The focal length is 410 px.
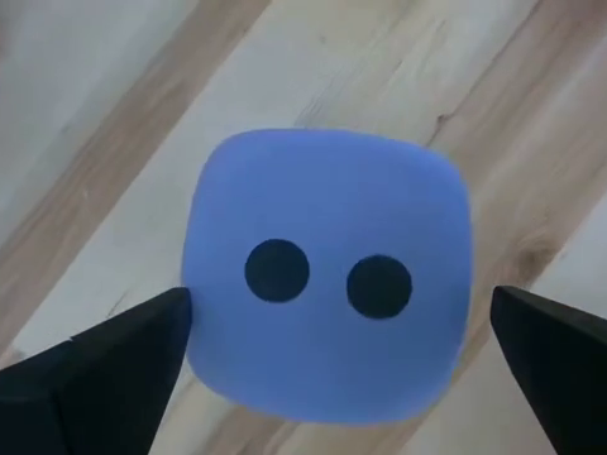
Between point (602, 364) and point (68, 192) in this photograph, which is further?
point (68, 192)

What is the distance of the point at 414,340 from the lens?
109mm

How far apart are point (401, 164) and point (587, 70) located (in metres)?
0.139

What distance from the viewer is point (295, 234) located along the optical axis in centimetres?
10.8

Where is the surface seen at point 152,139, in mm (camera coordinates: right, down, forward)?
(-71, -41, 194)

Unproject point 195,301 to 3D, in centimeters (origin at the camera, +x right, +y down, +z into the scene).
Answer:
(-2.9, 2.0, 11.0)

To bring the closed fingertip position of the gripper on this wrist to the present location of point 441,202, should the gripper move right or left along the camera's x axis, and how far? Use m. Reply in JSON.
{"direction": "right", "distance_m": 0.025}

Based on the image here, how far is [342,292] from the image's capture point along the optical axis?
4.25 inches

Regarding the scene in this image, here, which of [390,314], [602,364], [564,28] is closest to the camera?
[602,364]

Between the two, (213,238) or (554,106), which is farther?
(554,106)

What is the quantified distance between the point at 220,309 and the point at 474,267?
126 millimetres

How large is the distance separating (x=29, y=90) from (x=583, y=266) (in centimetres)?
27.2

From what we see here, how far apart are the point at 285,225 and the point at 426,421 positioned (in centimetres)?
13.5

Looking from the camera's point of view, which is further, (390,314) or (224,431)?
(224,431)

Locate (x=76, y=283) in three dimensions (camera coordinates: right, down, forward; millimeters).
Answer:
(-108, 27, 195)

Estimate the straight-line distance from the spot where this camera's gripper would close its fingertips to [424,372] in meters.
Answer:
0.028

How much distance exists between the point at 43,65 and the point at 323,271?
18.0 cm

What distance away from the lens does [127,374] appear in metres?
0.076

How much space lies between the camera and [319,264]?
108mm

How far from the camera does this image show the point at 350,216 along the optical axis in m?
0.108

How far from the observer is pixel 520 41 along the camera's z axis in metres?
0.185

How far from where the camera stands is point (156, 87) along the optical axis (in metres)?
0.194

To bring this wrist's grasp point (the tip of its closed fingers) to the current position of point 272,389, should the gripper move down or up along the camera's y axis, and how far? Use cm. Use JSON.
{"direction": "down", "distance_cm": 2.4}

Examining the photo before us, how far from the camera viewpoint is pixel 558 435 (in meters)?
0.083

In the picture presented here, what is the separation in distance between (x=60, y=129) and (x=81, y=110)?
0.045 feet

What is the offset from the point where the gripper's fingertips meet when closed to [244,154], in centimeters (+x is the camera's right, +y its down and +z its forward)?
(-2.8, -4.0, 0.1)

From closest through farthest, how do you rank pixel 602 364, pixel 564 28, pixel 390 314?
pixel 602 364
pixel 390 314
pixel 564 28
